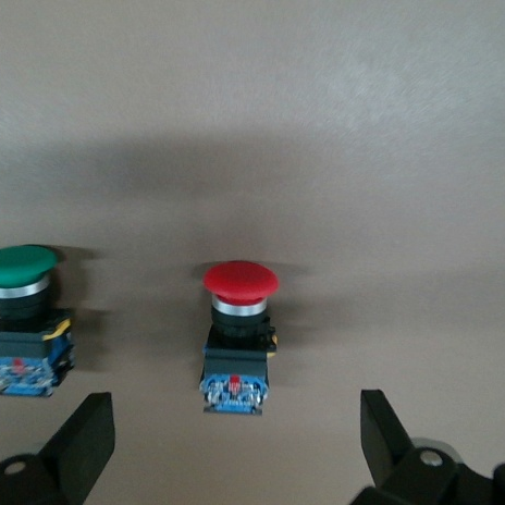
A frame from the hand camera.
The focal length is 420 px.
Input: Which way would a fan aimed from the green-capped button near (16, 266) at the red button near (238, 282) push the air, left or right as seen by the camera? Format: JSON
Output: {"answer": "right"}
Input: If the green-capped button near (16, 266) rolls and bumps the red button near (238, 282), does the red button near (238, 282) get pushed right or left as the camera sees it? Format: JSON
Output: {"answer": "right"}
